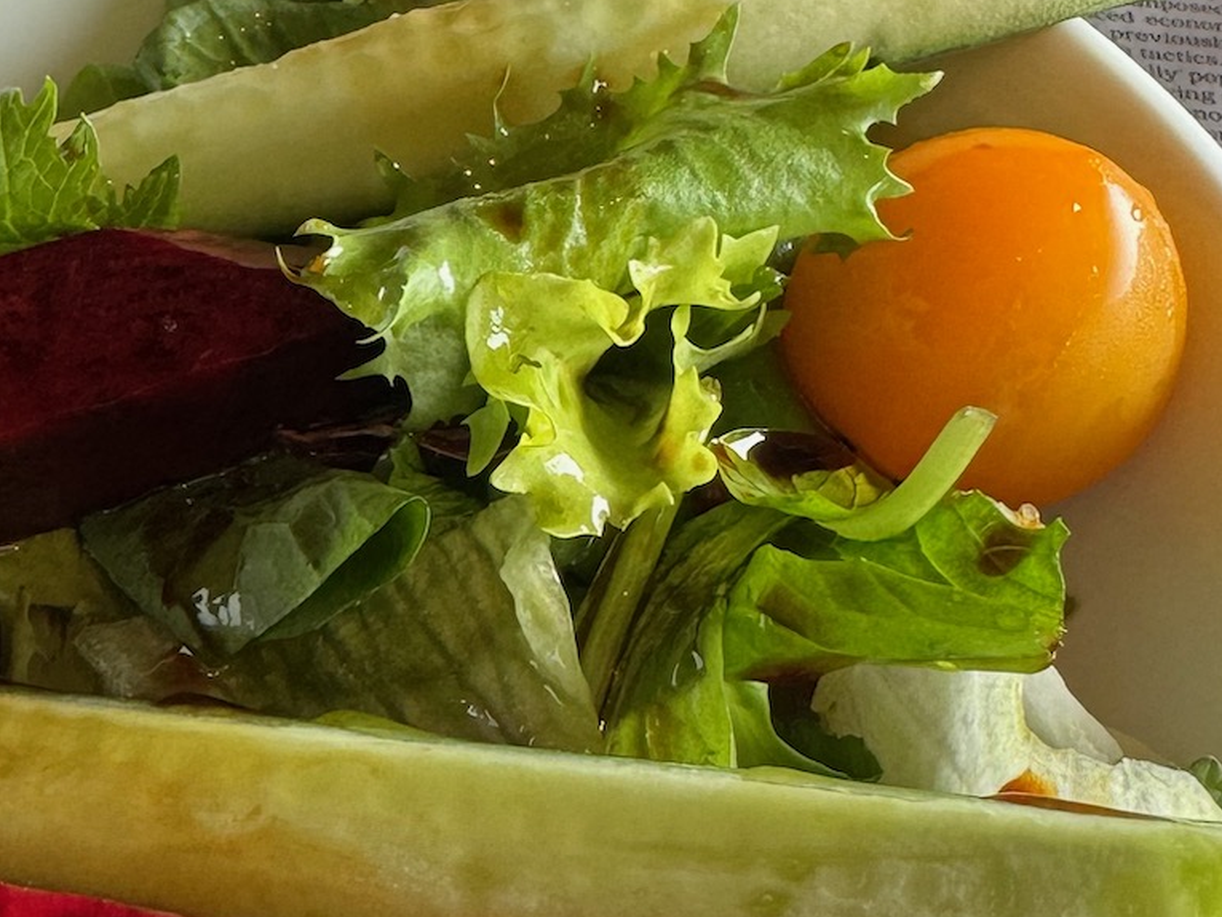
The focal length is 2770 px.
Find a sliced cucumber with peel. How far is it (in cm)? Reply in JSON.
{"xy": [575, 890], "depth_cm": 18.7}
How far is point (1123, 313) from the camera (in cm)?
23.1
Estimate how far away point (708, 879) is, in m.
0.185
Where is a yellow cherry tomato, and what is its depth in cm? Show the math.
Pixel: (997, 312)
Endpoints: (786, 357), (1182, 277)
Size in pixels = √((1182 - 786)² + (357 - 277)²) = 404 px
Real size ≈ 3.5 cm
Depth = focal length · real size / size in pixels = 2770 · 3.5 / 404 = 24.0 cm
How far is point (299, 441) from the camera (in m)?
0.238
